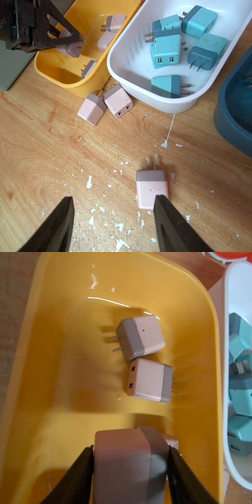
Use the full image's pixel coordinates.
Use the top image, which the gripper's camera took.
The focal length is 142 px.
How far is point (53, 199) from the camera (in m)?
0.255
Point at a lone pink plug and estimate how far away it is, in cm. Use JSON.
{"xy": [151, 187], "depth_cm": 19.0}
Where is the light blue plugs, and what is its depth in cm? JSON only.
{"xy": [164, 48], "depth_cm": 22.4}
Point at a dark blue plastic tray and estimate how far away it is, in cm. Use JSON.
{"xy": [243, 140], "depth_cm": 15.5}
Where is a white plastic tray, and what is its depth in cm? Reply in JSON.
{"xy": [134, 71], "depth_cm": 29.0}
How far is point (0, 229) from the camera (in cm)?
26.6
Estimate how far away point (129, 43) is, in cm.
26.4
